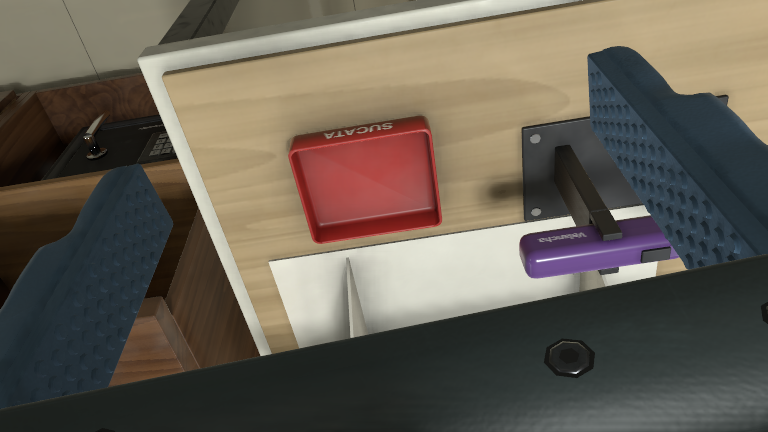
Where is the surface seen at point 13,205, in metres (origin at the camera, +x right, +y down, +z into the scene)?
(-0.609, -0.017, 0.993)

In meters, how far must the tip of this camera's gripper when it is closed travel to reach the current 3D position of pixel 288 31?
0.40

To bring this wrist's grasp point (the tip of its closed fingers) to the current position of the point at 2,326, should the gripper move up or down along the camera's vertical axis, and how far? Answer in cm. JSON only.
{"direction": "down", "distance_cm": 3.8}

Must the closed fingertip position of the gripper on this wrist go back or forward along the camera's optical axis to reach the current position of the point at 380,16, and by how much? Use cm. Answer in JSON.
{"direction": "forward", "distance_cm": 36.3}

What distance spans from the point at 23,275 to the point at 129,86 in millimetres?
1270

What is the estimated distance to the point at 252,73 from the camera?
52.6cm

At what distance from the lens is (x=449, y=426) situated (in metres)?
0.06

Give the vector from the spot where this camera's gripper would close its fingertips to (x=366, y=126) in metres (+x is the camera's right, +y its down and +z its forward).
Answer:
(-0.011, -0.064, 0.399)

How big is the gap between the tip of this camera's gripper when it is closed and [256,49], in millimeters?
409

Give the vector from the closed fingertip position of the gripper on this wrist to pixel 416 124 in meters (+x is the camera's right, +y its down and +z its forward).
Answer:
(0.034, -0.064, 0.387)

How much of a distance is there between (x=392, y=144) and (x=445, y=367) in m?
0.51

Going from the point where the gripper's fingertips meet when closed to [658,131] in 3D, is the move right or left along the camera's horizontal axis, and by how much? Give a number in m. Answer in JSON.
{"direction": "right", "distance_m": 0.054}

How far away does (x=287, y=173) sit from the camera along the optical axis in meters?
0.59

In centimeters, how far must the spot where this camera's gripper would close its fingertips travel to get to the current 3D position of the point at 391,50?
38.8

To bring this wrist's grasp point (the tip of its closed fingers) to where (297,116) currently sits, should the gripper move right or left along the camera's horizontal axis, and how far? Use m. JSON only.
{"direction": "left", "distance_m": 0.074}

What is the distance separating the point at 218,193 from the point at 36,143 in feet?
2.83

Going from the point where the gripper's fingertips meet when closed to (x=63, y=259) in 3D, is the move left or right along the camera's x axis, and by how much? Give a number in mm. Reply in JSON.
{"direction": "left", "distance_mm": 59}

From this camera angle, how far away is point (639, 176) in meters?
0.12

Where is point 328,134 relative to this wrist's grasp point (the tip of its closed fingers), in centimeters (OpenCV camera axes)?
(-4.6, -5.6, 39.7)

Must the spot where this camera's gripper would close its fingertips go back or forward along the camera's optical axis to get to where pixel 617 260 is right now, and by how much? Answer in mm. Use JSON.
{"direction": "forward", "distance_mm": 319}
